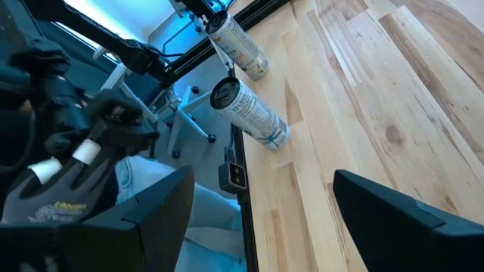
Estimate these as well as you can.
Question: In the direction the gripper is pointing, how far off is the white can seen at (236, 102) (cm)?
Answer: 24.3

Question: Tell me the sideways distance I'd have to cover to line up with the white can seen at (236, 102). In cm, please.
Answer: left: 2.5

